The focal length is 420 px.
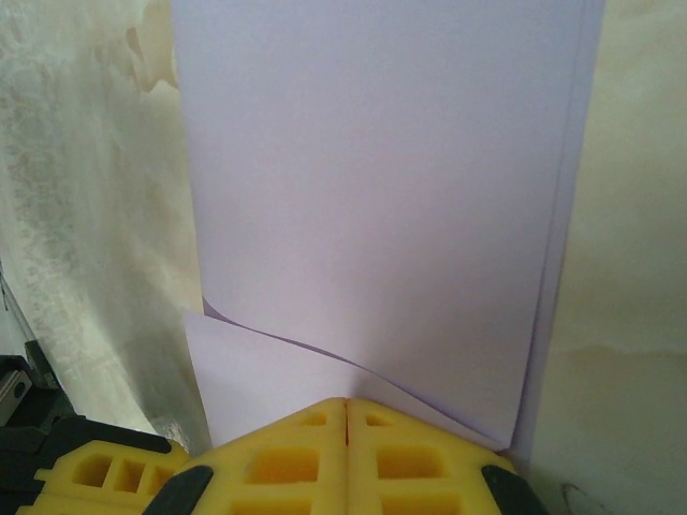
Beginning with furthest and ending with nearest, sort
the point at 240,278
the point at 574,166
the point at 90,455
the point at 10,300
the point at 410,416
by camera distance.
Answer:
1. the point at 10,300
2. the point at 90,455
3. the point at 240,278
4. the point at 410,416
5. the point at 574,166

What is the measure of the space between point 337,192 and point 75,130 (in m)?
0.19

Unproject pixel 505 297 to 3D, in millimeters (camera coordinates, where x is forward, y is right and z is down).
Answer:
(64, 25, 5)

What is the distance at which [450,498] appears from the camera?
0.06 m

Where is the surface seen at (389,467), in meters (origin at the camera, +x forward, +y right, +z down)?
(0.072, 0.008, 0.035)

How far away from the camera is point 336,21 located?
78mm

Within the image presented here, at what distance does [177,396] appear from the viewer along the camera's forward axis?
173 mm

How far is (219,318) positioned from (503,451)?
9.4 cm

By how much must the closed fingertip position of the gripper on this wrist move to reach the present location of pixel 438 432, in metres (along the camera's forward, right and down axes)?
(-0.019, 0.016, -0.005)

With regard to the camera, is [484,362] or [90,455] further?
[90,455]

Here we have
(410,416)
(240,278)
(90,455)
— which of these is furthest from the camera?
(90,455)

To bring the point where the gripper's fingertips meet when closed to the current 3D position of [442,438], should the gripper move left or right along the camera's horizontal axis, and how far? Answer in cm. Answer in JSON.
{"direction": "right", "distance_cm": 1.6}

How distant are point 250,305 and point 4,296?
0.67 meters

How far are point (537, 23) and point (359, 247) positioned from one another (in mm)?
47

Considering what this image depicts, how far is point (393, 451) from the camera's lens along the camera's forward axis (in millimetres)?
71

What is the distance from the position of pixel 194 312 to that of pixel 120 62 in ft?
0.31

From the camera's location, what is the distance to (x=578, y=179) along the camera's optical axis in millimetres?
54

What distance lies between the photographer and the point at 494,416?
2.73 inches

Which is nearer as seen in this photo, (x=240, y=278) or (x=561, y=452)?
(x=561, y=452)

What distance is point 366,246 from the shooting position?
0.08 m

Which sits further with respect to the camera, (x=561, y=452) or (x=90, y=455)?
(x=90, y=455)

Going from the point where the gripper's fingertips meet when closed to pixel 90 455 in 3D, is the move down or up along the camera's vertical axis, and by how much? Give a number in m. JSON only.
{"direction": "down", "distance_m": 0.030}

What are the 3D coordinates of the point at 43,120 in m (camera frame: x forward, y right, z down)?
(0.254, -0.182, -0.086)

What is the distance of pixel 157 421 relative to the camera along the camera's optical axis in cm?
20.0

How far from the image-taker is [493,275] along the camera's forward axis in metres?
0.07

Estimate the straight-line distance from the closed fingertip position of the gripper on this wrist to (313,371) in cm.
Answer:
1.5

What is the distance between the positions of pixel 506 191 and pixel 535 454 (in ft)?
0.14
